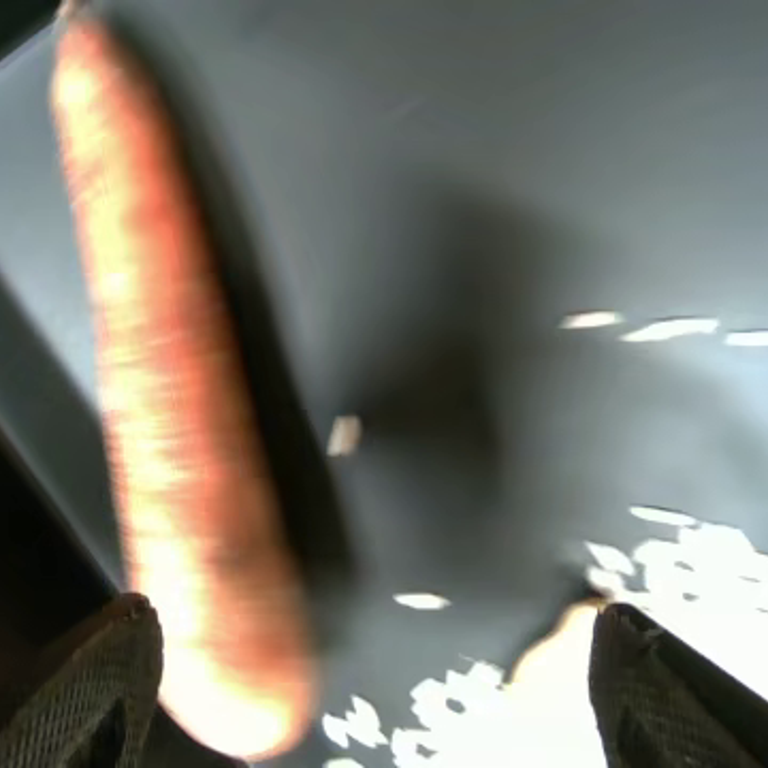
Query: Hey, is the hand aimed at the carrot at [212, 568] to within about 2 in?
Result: yes
